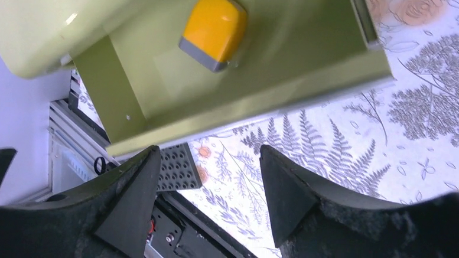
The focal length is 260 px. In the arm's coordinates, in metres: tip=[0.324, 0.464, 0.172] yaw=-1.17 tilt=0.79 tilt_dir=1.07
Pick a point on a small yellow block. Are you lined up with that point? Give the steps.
Small yellow block: at (214, 30)
Going straight down, the gripper lands at: (289, 100)
Offset right in the picture ~ -0.033 m
Offset up in the picture ~ 0.069 m
Picture right, in the arm's axes = (cos(yaw), sin(yaw)) = (cos(-1.17), sin(-1.17)) = (0.390, -0.921)
Picture up, in the arm's axes = (-sin(yaw), cos(yaw)) = (0.921, 0.390)
Move = offset right * picture right + offset up * picture up = -0.033 * (0.390, -0.921) + 0.069 * (0.921, 0.390) = (0.051, 0.057) m
New position = tip + move = (0.324, 0.464) + (0.051, 0.057) = (0.375, 0.521) m
Distance to move = sqrt(0.051**2 + 0.057**2) = 0.076 m
Lined up (within 0.02 m)? 0.076 >= 0.02, so no
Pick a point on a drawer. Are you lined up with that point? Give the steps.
Drawer: at (310, 55)
Going straight down, the gripper lands at: (289, 100)
Offset right in the picture ~ 0.034 m
Offset up in the picture ~ 0.051 m
Picture right, in the arm's axes = (cos(yaw), sin(yaw)) = (cos(-1.17), sin(-1.17)) = (0.390, -0.921)
Picture up, in the arm's axes = (-sin(yaw), cos(yaw)) = (0.921, 0.390)
Move = offset right * picture right + offset up * picture up = 0.034 * (0.390, -0.921) + 0.051 * (0.921, 0.390) = (0.060, -0.011) m
New position = tip + move = (0.324, 0.464) + (0.060, -0.011) = (0.384, 0.453) m
Distance to move = sqrt(0.060**2 + (-0.011)**2) = 0.061 m
Lined up (within 0.02 m)? 0.061 >= 0.02, so no
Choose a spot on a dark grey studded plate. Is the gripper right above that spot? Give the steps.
Dark grey studded plate: at (179, 178)
Going straight down, the gripper lands at: (289, 100)
Offset right in the picture ~ -0.157 m
Offset up in the picture ~ -0.137 m
Picture right, in the arm's axes = (cos(yaw), sin(yaw)) = (cos(-1.17), sin(-1.17)) = (0.390, -0.921)
Picture up, in the arm's axes = (-sin(yaw), cos(yaw)) = (0.921, 0.390)
Move = offset right * picture right + offset up * picture up = -0.157 * (0.390, -0.921) + (-0.137) * (0.921, 0.390) = (-0.187, 0.091) m
New position = tip + move = (0.324, 0.464) + (-0.187, 0.091) = (0.137, 0.555) m
Distance to move = sqrt((-0.187)**2 + 0.091**2) = 0.208 m
Lined up (within 0.02 m)? 0.208 >= 0.02, so no
